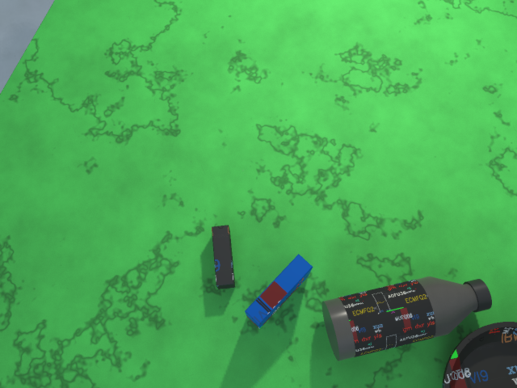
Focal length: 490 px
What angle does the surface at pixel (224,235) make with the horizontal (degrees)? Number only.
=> 1
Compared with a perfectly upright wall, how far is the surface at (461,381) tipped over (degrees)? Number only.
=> 90
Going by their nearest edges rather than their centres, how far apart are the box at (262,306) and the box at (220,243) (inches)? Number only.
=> 1.1
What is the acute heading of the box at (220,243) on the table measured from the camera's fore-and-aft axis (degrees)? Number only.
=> 4
